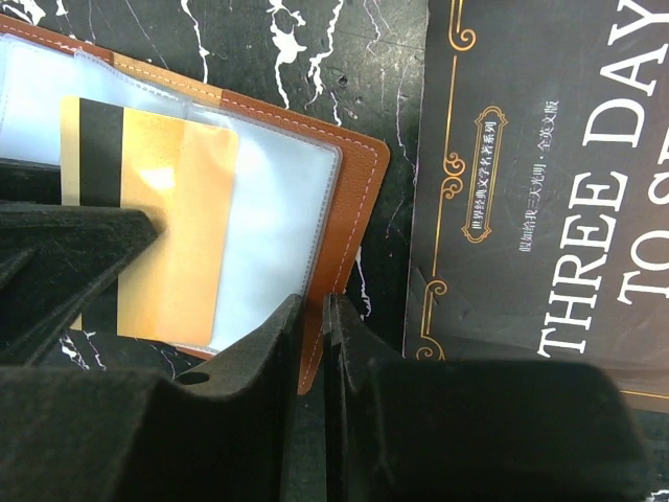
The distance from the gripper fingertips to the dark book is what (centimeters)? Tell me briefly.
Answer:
Approximately 7.7 centimeters.
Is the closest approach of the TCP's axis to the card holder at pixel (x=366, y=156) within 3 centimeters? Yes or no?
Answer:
No
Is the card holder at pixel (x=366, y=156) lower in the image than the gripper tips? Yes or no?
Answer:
No.
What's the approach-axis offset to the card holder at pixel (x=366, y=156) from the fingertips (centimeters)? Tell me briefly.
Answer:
2.8 centimeters forward.
